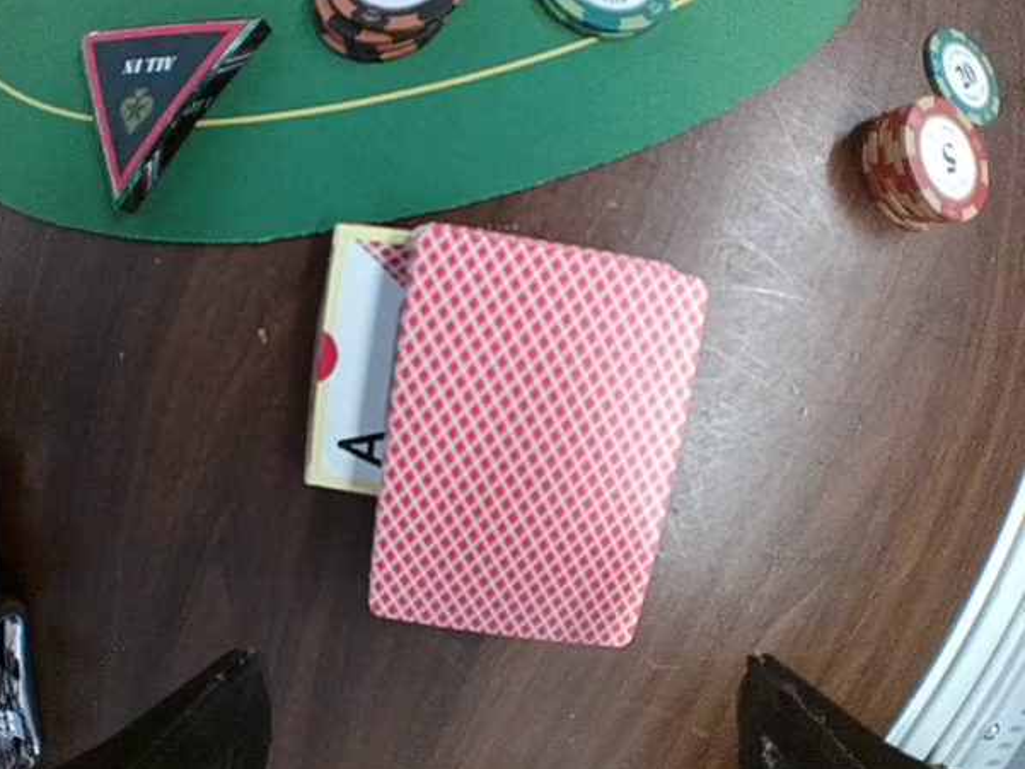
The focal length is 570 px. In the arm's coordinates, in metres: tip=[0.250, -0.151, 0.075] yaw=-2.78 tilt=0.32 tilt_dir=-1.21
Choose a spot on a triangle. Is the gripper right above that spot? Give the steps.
Triangle: pixel (159, 77)
Where the gripper would land: (500, 613)
Error right in the picture ≈ -0.098 m
Error up in the picture ≈ 0.142 m
Picture right, in the arm's axes = (cos(yaw), sin(yaw)) = (cos(-2.78), sin(-2.78)) = (-0.935, -0.354)
Picture up, in the arm's axes = (-sin(yaw), cos(yaw)) = (0.354, -0.935)
Move = error right × picture right + error up × picture up = -0.098 × (-0.935, -0.354) + 0.142 × (0.354, -0.935) = (0.142, -0.098) m
New position = tip + move = (0.250, -0.151) + (0.142, -0.098) = (0.392, -0.249) m
Distance to move = √(0.142² + (-0.098)²) = 0.173 m
Lined up (within 0.02 m)? 0.173 ≥ 0.02, so no
